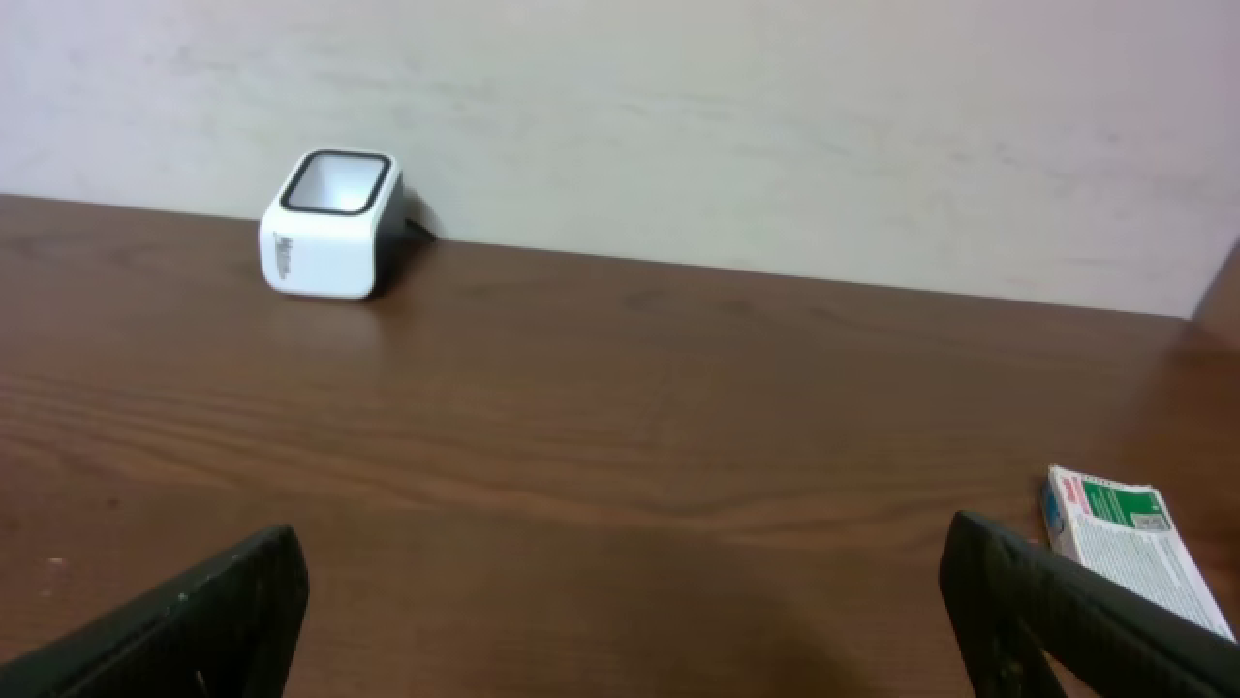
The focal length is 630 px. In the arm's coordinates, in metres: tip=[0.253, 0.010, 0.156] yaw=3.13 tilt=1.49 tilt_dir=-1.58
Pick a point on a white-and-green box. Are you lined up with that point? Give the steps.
White-and-green box: pixel (1122, 538)
Where the gripper would land if lowered vertically: below the picture
Gap right in the picture ≈ 0.279 m
Gap up in the picture ≈ 0.175 m
Picture right, in the arm's axes = (cos(yaw), sin(yaw)) = (cos(3.13), sin(3.13)) = (-1.000, 0.012)
Picture up, in the arm's axes = (-sin(yaw), cos(yaw)) = (-0.012, -1.000)
Move = gap right × picture right + gap up × picture up = 0.279 × (-1.000, 0.012) + 0.175 × (-0.012, -1.000) = (-0.281, -0.172) m
Target = tip + move = (0.253, 0.010) + (-0.281, -0.172) = (-0.028, -0.162) m
Distance to move = √((-0.281)² + (-0.172)²) = 0.329 m
Lined up (within 0.02 m)? 0.329 ≥ 0.02, so no
